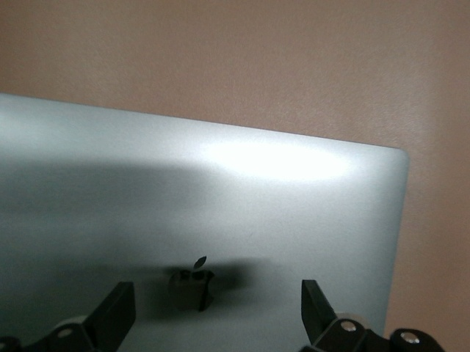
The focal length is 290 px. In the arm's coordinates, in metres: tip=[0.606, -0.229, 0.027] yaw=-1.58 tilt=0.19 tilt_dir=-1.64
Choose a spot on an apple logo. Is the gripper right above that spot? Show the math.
Apple logo: at (188, 286)
Spot straight below the gripper: (214, 268)
Gap right in the image ~ -0.018 m
Gap up in the image ~ -0.010 m
Image right, in the arm's axes = (cos(yaw), sin(yaw)) = (cos(-1.58), sin(-1.58)) = (-0.009, -1.000)
Image up, in the arm's axes = (-sin(yaw), cos(yaw)) = (1.000, -0.009)
Move = gap right * image right + gap up * image up = -0.018 * (-0.009, -1.000) + (-0.010) * (1.000, -0.009) = (-0.010, 0.018) m
New position = tip + move = (0.606, -0.229) + (-0.010, 0.018) = (0.596, -0.211) m
Length of the move = sqrt((-0.010)**2 + 0.018**2) = 0.021 m
Lined up (within 0.02 m)? 0.021 >= 0.02, so no
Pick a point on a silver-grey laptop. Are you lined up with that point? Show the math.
Silver-grey laptop: at (114, 196)
Spot straight below the gripper: (214, 268)
Gap right in the image ~ -0.060 m
Gap up in the image ~ 0.051 m
Image right, in the arm's axes = (cos(yaw), sin(yaw)) = (cos(-1.58), sin(-1.58)) = (-0.009, -1.000)
Image up, in the arm's axes = (-sin(yaw), cos(yaw)) = (1.000, -0.009)
Move = gap right * image right + gap up * image up = -0.060 * (-0.009, -1.000) + 0.051 * (1.000, -0.009) = (0.052, 0.060) m
New position = tip + move = (0.606, -0.229) + (0.052, 0.060) = (0.658, -0.169) m
Length of the move = sqrt(0.052**2 + 0.060**2) = 0.079 m
Lined up (within 0.02 m)? 0.079 >= 0.02, so no
